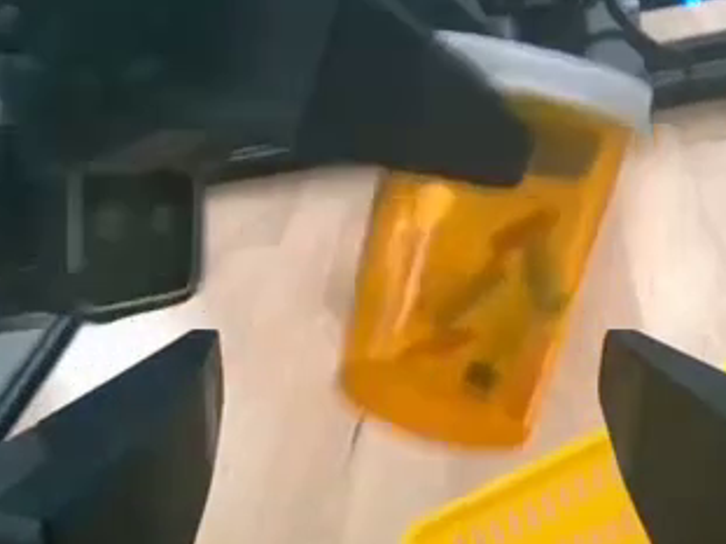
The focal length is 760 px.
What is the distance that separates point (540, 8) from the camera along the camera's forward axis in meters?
0.54

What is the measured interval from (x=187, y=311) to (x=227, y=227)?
10.3 centimetres

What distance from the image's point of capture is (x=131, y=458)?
0.225ft

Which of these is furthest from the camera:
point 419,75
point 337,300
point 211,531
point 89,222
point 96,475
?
point 337,300

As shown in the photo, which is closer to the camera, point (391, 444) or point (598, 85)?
point (598, 85)

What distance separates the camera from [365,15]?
0.395 feet

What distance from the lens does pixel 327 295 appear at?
19.42 inches

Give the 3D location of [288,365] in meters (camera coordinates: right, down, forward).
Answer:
(-0.044, 0.055, 0.449)

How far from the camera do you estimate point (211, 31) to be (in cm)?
12.4

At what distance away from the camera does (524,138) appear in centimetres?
12.2

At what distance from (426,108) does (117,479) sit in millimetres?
78

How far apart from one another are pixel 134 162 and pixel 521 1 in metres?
0.47

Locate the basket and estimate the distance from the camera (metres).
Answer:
[589, 524], 0.288 metres

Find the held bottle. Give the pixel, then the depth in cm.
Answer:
(484, 281), 13.0 cm

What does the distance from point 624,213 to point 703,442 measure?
1.372 feet

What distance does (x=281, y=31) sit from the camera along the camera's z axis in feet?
0.41

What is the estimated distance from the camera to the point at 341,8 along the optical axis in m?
0.12

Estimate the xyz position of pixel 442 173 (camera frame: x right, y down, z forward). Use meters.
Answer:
(0.013, -0.016, 0.125)

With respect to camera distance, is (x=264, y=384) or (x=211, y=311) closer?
(x=264, y=384)
